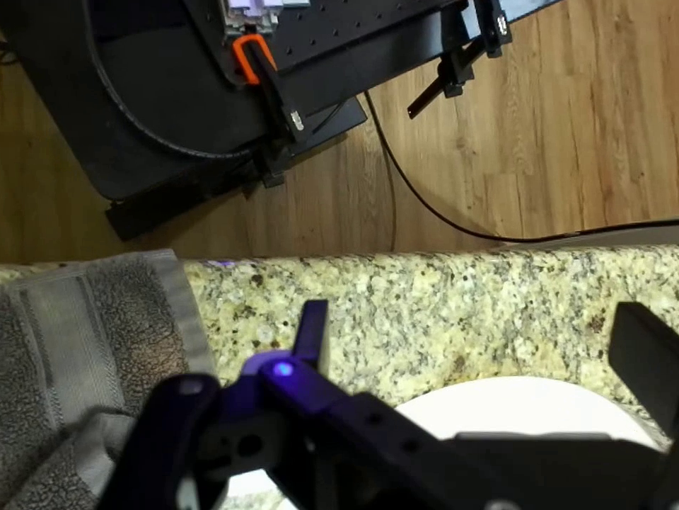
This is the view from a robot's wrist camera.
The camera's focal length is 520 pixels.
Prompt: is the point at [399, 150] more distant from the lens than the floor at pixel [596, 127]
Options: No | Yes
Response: No

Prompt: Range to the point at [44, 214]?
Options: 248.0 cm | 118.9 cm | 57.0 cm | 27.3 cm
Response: 118.9 cm

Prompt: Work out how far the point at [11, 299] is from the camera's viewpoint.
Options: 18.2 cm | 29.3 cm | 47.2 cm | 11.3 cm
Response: 29.3 cm

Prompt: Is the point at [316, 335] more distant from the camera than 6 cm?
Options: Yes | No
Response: Yes

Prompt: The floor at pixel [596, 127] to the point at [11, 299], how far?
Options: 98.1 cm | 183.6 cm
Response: 183.6 cm

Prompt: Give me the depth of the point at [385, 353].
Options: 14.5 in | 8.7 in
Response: 14.5 in

